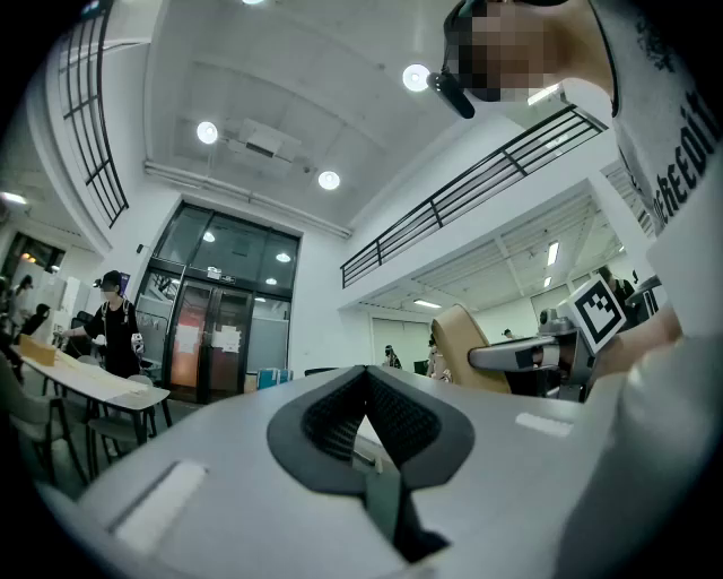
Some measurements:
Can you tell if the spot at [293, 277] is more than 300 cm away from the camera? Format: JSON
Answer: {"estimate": true}
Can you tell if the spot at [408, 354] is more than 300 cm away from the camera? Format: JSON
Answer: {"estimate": true}
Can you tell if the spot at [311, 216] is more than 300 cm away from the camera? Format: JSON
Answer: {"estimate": true}
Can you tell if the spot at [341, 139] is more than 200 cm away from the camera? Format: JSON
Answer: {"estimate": true}
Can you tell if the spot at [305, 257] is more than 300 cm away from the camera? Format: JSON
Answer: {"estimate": true}
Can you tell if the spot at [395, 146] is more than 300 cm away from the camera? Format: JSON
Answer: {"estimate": true}
